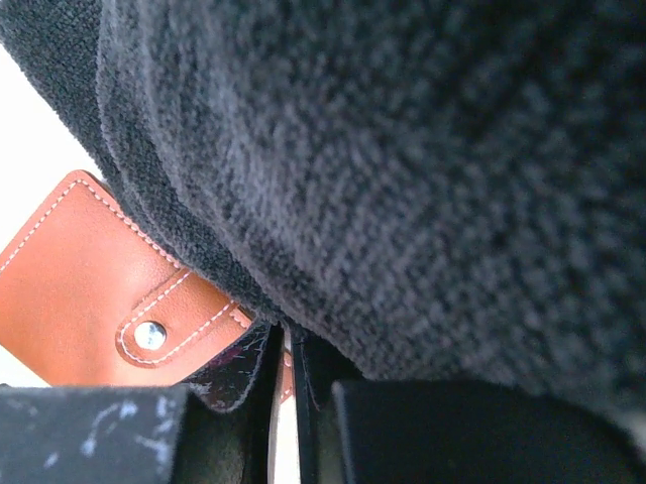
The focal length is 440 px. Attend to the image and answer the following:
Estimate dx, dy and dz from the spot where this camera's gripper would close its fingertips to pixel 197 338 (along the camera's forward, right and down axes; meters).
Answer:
(0.005, -0.033, 0.013)

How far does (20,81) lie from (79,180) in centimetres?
4.0

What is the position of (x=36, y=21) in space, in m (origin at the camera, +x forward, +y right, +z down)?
(0.101, -0.069, -0.053)

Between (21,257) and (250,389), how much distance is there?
0.118 meters

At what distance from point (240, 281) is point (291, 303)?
3.8cm

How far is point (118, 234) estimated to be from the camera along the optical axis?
14.0 cm

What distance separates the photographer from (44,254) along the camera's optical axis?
0.141 meters

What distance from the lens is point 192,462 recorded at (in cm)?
3.7

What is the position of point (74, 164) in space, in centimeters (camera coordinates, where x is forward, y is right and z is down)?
(14.5, -8.5, -2.6)

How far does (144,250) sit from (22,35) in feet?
0.224

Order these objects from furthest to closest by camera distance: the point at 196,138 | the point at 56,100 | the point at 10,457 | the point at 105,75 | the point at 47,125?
the point at 47,125 > the point at 56,100 > the point at 105,75 > the point at 196,138 > the point at 10,457

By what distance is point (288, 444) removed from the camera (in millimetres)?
177

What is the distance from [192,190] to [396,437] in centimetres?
4.5

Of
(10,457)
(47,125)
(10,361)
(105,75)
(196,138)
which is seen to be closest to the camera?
(10,457)

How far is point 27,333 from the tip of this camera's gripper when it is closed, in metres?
0.096

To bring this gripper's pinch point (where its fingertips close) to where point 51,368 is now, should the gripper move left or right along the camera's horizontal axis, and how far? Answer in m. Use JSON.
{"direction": "left", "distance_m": 0.089}

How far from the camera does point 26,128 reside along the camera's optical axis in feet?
0.464

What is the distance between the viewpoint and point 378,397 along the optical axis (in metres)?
0.034

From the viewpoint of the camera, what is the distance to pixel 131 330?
15.3 cm

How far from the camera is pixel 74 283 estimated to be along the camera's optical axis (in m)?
0.145

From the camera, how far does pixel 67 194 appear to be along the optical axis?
135mm

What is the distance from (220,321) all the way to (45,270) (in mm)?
62

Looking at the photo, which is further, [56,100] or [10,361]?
[10,361]

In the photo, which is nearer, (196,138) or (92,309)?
(196,138)

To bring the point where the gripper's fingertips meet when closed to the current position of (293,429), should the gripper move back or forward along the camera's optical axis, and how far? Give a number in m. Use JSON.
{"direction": "forward", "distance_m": 0.026}

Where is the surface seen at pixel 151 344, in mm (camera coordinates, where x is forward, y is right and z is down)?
(156, -63, 37)

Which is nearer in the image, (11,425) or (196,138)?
(11,425)
